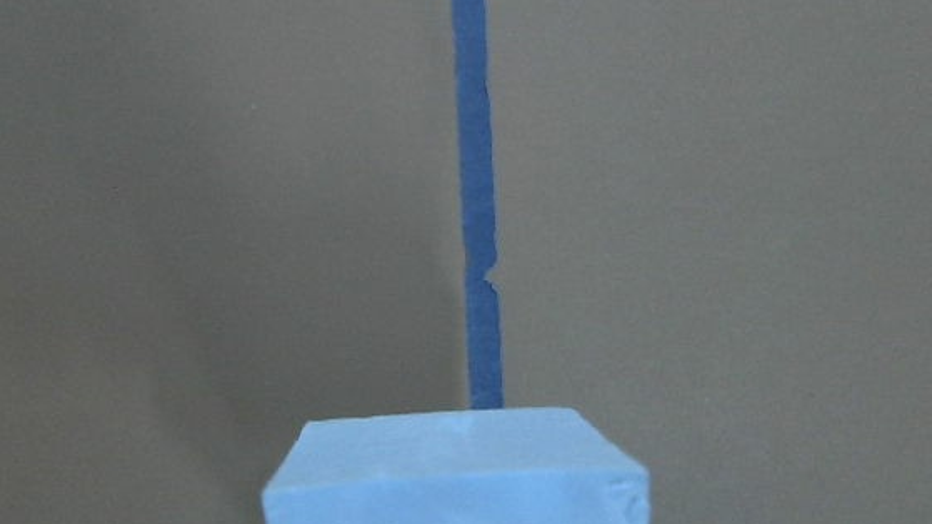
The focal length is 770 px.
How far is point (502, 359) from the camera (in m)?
0.225
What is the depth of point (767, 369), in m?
0.226
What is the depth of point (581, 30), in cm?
22.5
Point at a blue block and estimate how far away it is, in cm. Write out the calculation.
Position in the image: (352, 513)
Opposite edges: (264, 498), (647, 498)
Size in pixels = 647 − 264 = 383 px
Real size ≈ 7.4 cm
Depth = focal length × real size ÷ size in pixels = 770 × 7.4 ÷ 383 = 14.9 cm
